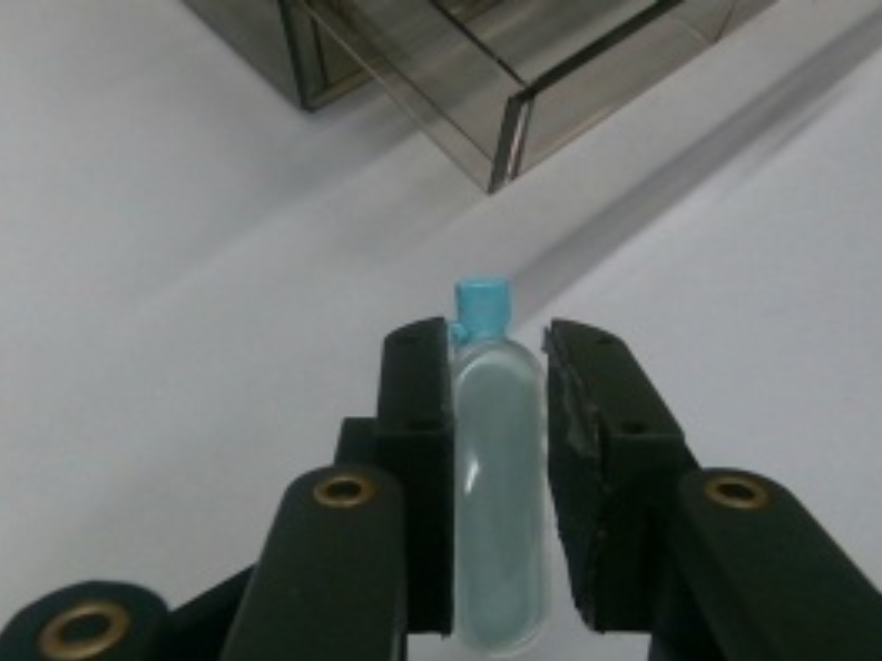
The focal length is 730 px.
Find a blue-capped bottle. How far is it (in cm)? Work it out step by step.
Pixel: (496, 485)
Endpoints: (494, 278), (504, 652)
Apparent span = sqrt((504 - 494)^2 + (652 - 278)^2) = 374 px
Real span: about 5.4 cm
Distance from the camera = focal length * real span / apparent span = 730 * 5.4 / 374 = 10.5 cm
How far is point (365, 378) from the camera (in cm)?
18.0
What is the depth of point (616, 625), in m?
0.088
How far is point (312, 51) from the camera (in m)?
0.202
